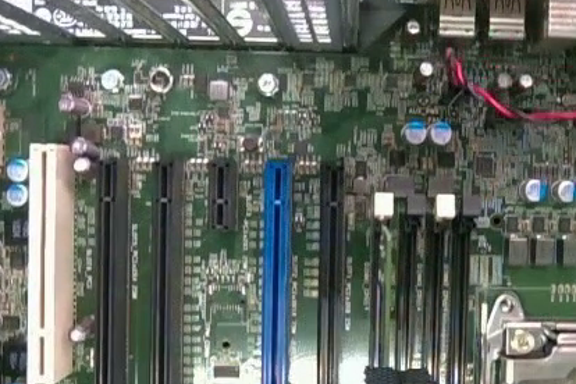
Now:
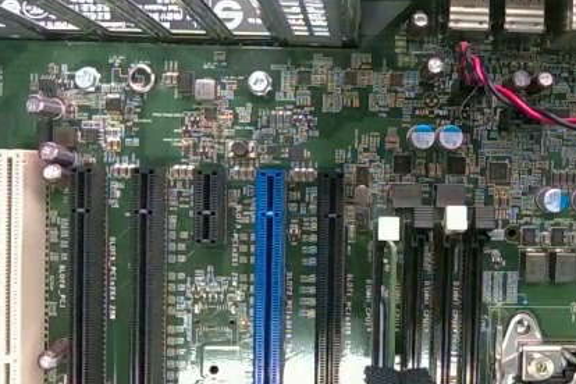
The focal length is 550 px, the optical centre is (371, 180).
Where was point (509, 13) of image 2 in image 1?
[493, 21]
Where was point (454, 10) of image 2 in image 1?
[443, 19]
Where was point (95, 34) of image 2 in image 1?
[119, 40]
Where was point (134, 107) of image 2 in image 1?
[154, 107]
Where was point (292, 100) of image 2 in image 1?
[298, 100]
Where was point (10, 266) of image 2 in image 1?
[44, 249]
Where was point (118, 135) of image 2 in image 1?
[140, 132]
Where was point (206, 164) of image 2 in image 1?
[220, 158]
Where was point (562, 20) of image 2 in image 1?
[540, 28]
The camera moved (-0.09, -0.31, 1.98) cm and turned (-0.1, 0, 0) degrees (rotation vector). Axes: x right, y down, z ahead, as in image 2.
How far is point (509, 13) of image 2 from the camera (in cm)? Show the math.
Match in image 1: (493, 21)
Lens distortion: small
With the camera's turn undone = (493, 21) rotated by (0.1, 0, 0) degrees = (493, 20)
Parallax in x = 493 - 509 = -16 px
Pixels from centre = 493 - 371 = 122 px
Depth = (focal length × move right - pixels from centre × move ahead) / parallax = (550 × (-0.09) - 122 × 1.98) / (-16) = (-49.5 - 241.56) / (-16) = -291.06 / (-16) = 18.2 cm
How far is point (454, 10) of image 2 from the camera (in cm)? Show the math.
Match in image 1: (443, 19)
Lens distortion: small
With the camera's turn undone = (443, 19) rotated by (0.1, 0, 0) degrees = (443, 18)
Parallax in x = 443 - 454 = -11 px
Pixels from centre = 443 - 371 = 72 px
Depth = (focal length × move right - pixels from centre × move ahead) / parallax = (550 × (-0.09) - 72 × 1.98) / (-11) = (-49.5 - 142.56) / (-11) = -192.06 / (-11) = 17.5 cm
